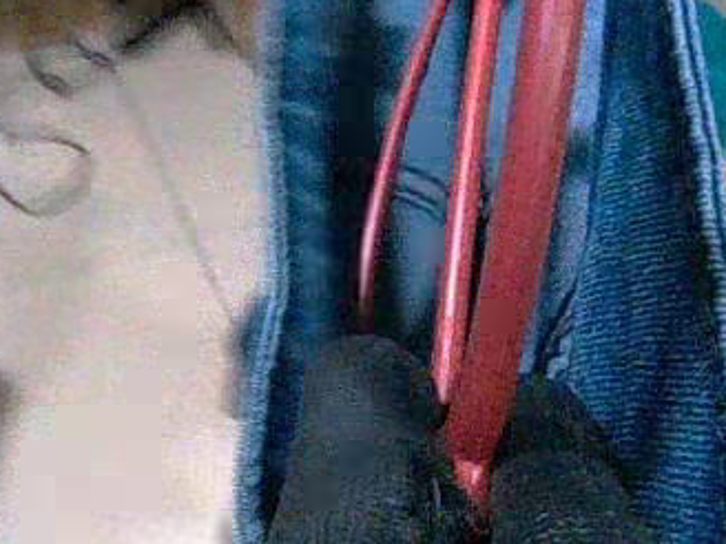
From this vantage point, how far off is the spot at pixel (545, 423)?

approx. 7.4cm

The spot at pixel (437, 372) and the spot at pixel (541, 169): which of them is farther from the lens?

the spot at pixel (437, 372)

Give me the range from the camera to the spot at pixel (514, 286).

approx. 7.1cm

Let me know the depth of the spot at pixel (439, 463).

approx. 7.0cm

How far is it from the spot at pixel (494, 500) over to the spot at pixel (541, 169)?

approx. 2.6cm

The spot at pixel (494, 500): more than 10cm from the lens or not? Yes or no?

no

